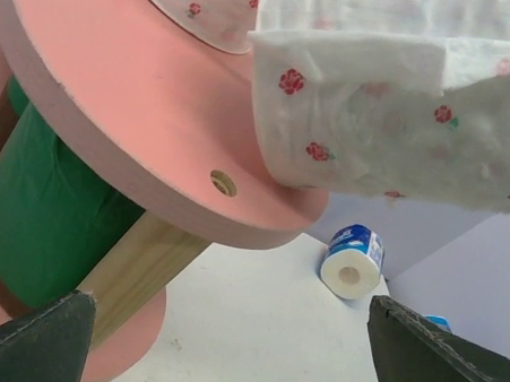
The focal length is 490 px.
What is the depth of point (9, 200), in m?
0.251
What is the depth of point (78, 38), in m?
0.185
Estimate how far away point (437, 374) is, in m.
0.096
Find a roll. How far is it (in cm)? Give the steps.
Position in the image: (352, 263)
Edge pixels: (341, 297), (367, 229)
Apparent size = √((367 - 341)² + (297 - 229)²) = 73 px
Real size ≈ 14.2 cm
Depth = focal length × real size / apparent size = 490 × 14.2 / 73 = 95.3 cm
